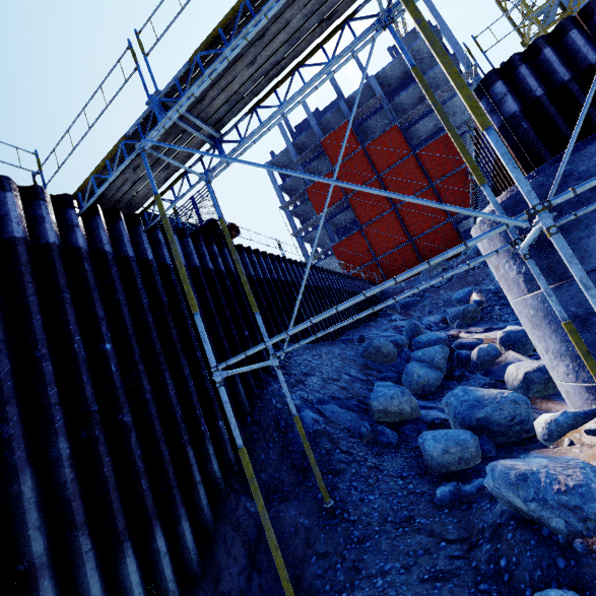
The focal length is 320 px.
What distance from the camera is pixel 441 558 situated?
3716 mm

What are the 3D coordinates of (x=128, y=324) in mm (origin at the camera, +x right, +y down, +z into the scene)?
(-3281, 519, 6181)

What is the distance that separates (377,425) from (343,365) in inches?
133

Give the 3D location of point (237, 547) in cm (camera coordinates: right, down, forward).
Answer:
(-105, 430, 542)

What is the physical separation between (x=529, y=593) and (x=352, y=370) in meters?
7.31

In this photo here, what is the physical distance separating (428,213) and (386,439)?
30688mm

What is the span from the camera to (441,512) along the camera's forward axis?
4506 mm

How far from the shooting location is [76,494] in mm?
4308

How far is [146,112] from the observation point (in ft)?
17.8

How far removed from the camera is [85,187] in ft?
21.1

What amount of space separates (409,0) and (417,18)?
0.76 ft

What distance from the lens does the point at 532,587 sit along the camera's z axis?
283cm

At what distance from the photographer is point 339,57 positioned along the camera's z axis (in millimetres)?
5368

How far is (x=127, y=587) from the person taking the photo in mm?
4327

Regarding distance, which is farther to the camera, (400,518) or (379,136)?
(379,136)

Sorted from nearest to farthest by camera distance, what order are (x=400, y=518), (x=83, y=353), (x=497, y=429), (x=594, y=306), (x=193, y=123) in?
(x=594, y=306)
(x=400, y=518)
(x=83, y=353)
(x=497, y=429)
(x=193, y=123)

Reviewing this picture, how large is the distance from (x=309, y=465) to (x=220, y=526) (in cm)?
196

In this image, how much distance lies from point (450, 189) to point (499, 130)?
26.7m

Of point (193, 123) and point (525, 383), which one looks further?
point (525, 383)

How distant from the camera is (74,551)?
4.06m

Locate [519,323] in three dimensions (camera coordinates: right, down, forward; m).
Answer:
(8.79, 1.03, 13.12)

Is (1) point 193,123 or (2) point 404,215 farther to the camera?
(2) point 404,215

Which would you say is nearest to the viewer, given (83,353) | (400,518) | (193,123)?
(400,518)
